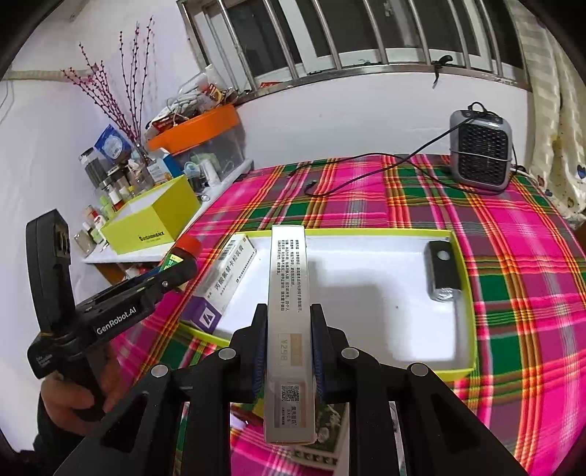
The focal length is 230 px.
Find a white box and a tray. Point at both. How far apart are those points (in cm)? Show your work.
White box: pixel (208, 301), depth ≈ 23.4 cm
Tray: pixel (367, 275), depth ≈ 23.5 cm
Difference across the image ≈ 17.7 cm
Depth difference = 23.5 - 23.4 = 0.1 cm
Total distance = √(difference across the image² + depth difference²) = √(17.7² + 0.1²) = 17.7 cm
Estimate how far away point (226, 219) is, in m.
0.436
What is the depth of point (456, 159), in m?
0.286
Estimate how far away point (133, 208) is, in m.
0.570
